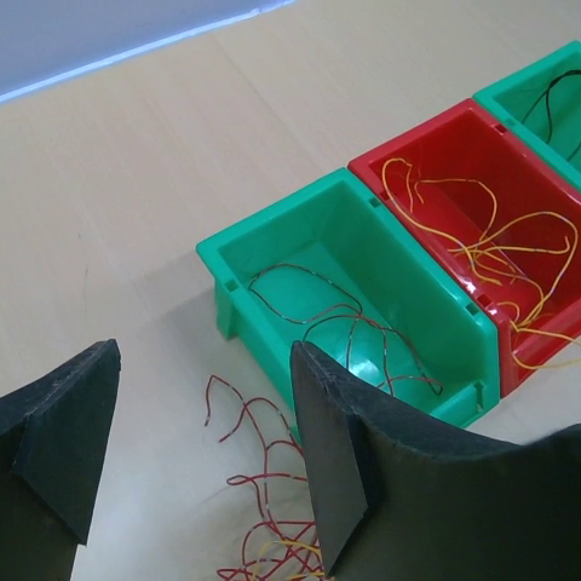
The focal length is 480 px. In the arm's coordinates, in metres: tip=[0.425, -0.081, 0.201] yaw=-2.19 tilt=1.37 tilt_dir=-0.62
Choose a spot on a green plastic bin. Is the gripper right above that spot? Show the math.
Green plastic bin: at (331, 229)
Where the gripper would land: (212, 449)
Error right in the image ≈ 0.088 m
Error up in the image ≈ 0.154 m
Image right, in the arm's axes = (cos(yaw), sin(yaw)) = (cos(-2.19), sin(-2.19)) = (-0.580, -0.814)
Image up, in the arm's axes = (-sin(yaw), cos(yaw)) = (0.814, -0.580)
Move = error right × image right + error up × image up = 0.088 × (-0.580, -0.814) + 0.154 × (0.814, -0.580) = (0.074, -0.161) m
Target = tip + move = (0.425, -0.081) + (0.074, -0.161) = (0.499, -0.242) m
Distance to move = √(0.074² + (-0.161)²) = 0.177 m
Lined up (within 0.02 m)? 0.177 ≥ 0.02, so no
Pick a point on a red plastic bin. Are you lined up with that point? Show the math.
Red plastic bin: at (459, 144)
Where the gripper would land: (212, 449)
Error right in the image ≈ 0.189 m
Error up in the image ≈ 0.215 m
Image right, in the arm's axes = (cos(yaw), sin(yaw)) = (cos(-2.19), sin(-2.19)) = (-0.580, -0.814)
Image up, in the arm's axes = (-sin(yaw), cos(yaw)) = (0.814, -0.580)
Move = error right × image right + error up × image up = 0.189 × (-0.580, -0.814) + 0.215 × (0.814, -0.580) = (0.065, -0.279) m
Target = tip + move = (0.425, -0.081) + (0.065, -0.279) = (0.490, -0.360) m
Distance to move = √(0.065² + (-0.279)²) = 0.286 m
Lined up (within 0.02 m)? 0.286 ≥ 0.02, so no
